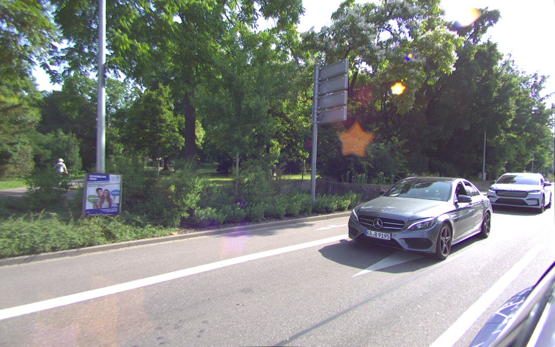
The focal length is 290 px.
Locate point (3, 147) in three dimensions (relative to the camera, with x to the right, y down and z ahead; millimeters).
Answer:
(-15953, -1283, 16951)

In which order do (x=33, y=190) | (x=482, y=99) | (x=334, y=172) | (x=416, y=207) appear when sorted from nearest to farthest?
(x=416, y=207) < (x=33, y=190) < (x=334, y=172) < (x=482, y=99)

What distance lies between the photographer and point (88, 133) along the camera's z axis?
33.6m

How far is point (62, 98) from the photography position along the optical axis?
37.3 ft

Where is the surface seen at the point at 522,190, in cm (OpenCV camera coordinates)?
(1020, 80, 1175)

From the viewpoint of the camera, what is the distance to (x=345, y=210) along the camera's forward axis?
10548 mm

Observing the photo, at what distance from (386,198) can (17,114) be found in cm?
2458

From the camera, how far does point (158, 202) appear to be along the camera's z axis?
6969mm

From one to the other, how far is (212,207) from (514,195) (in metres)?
12.3

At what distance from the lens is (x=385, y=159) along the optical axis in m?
15.6

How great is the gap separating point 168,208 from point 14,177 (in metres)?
19.3

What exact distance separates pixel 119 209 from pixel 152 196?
1.00 m

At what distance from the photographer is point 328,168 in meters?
15.7

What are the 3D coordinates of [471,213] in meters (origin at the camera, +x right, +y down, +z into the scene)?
(4.06, 0.85, 5.89)

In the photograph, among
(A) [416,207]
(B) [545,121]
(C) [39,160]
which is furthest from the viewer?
(B) [545,121]

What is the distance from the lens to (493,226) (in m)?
8.11

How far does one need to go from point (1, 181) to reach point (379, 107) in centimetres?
3216

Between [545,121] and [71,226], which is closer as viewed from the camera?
[71,226]

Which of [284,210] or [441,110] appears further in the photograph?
[441,110]

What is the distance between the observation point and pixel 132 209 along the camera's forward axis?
720 cm

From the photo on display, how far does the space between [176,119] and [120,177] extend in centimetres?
2255

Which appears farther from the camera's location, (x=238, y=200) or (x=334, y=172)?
(x=334, y=172)

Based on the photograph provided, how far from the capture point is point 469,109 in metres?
20.5
